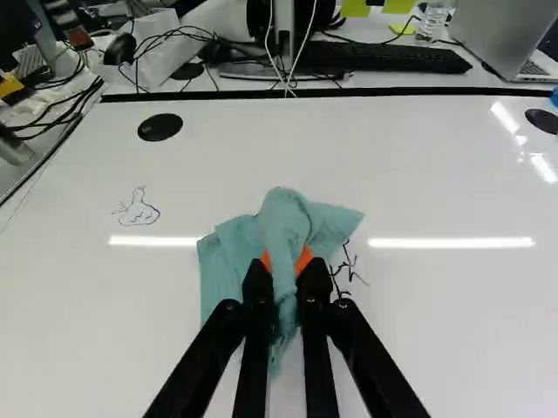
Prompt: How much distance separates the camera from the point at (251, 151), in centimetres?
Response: Around 38.6 centimetres.

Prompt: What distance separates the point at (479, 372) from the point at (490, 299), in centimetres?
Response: roughly 8.7 centimetres

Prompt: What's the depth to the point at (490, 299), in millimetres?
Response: Close to 247 millimetres.

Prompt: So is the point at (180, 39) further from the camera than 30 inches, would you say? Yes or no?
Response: no

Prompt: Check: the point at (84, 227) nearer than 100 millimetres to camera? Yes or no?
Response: no

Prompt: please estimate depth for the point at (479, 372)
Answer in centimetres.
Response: The point at (479, 372) sits about 20.9 centimetres away.

